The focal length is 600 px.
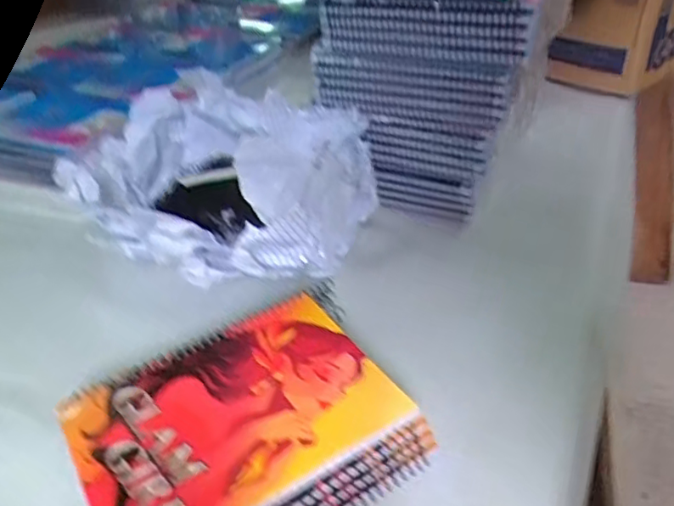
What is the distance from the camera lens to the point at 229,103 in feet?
2.109

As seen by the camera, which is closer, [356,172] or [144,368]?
[144,368]

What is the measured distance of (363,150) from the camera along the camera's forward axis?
60.3cm

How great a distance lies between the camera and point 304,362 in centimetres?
42.3

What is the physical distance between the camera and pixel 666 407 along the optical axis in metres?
1.369

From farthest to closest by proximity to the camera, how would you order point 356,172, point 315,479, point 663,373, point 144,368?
1. point 663,373
2. point 356,172
3. point 144,368
4. point 315,479

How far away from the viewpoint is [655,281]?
1.597m

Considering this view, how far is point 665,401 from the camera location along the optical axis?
137.8 cm

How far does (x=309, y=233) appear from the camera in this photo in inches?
20.57

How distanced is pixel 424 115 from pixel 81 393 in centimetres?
38.0

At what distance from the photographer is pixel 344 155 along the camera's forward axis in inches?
22.59

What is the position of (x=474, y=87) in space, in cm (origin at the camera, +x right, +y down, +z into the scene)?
(12.2, -14.6, 53.1)

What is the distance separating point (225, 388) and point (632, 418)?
1.228 m

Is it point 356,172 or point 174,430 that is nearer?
point 174,430

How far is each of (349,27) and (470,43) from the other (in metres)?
0.120

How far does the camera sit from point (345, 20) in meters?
0.567

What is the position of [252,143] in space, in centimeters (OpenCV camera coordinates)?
(-7.2, -9.4, 51.5)

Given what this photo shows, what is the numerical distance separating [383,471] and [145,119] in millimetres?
447

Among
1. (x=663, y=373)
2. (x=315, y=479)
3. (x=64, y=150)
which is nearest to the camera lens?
(x=315, y=479)

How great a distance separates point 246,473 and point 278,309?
0.471 ft

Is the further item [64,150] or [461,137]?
[64,150]

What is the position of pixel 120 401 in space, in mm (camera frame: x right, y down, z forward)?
(-145, 100, 403)

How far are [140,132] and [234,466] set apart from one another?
1.328 feet
